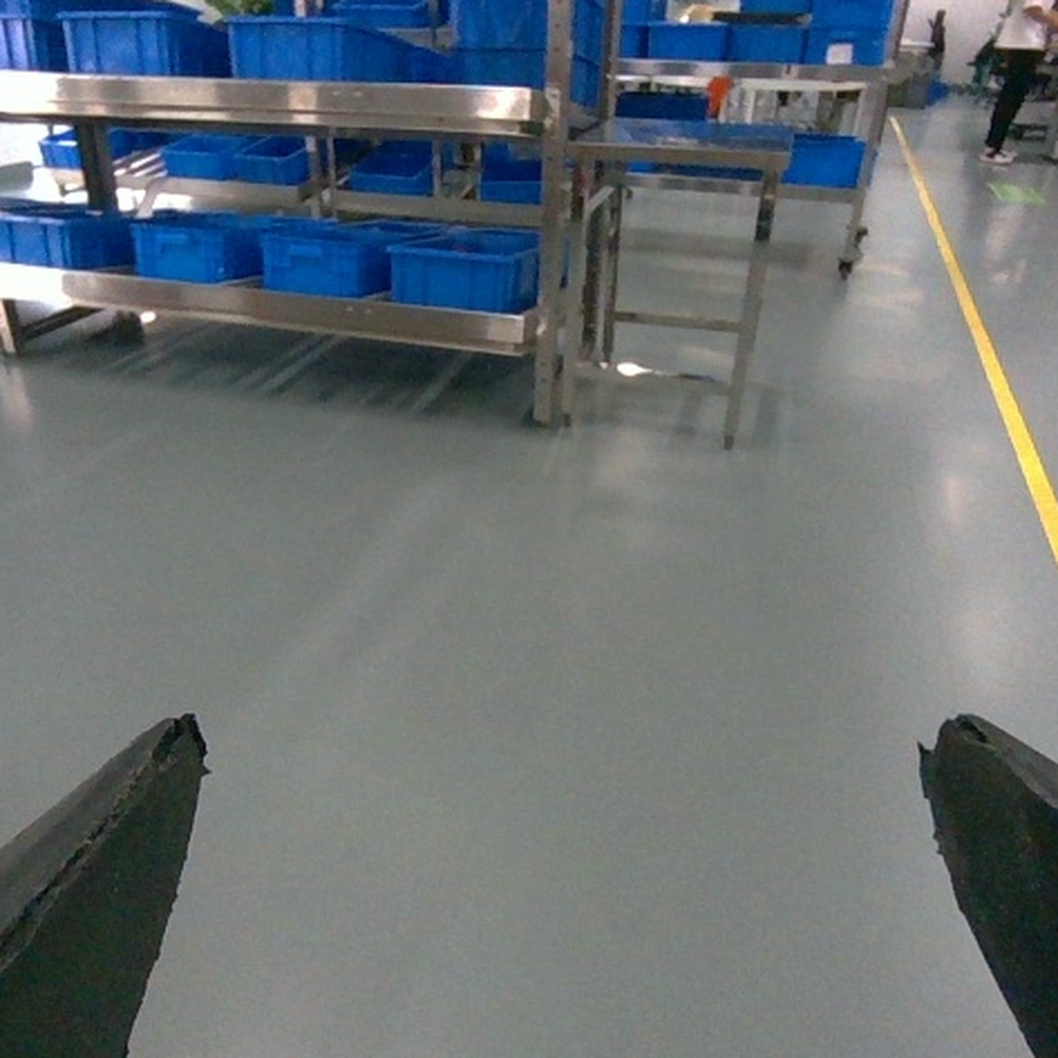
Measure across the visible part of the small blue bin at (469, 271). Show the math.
True size ≈ 39.1 cm
Opposite edges: (394, 271), (537, 271)
Size in pixels = 537 - 394 = 143 px
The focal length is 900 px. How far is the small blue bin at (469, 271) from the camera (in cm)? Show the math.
Distance = focal length × true size / size in pixels = 900 × 39.1 / 143 = 246.1 cm
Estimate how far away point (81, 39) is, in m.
2.385
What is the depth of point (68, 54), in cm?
241.8
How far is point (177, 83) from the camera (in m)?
2.306
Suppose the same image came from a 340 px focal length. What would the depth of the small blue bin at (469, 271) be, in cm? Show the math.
Distance = focal length × true size / size in pixels = 340 × 39.1 / 143 = 93.0 cm
